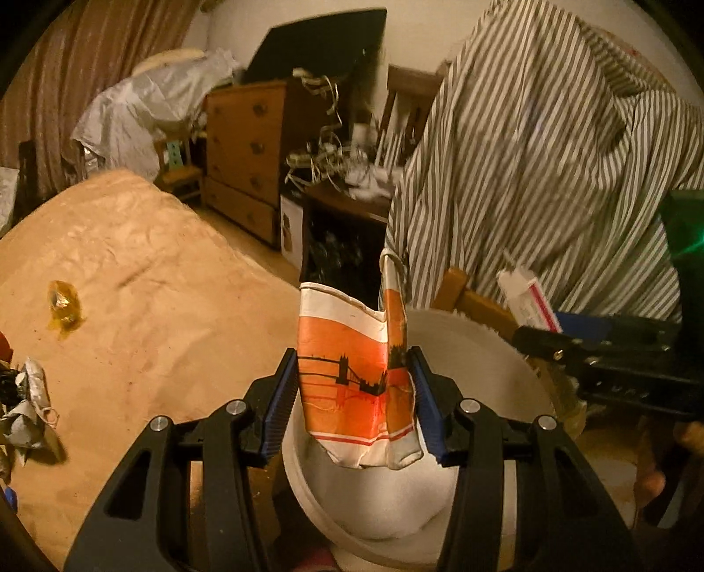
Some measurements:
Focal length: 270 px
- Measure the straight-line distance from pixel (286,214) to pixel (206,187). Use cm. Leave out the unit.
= 86.1
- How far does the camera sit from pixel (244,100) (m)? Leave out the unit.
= 1.006
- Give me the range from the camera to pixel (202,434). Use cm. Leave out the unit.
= 6.3
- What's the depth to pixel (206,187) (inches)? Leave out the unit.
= 60.4
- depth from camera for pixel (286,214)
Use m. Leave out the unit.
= 1.159
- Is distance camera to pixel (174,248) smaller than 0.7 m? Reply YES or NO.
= YES
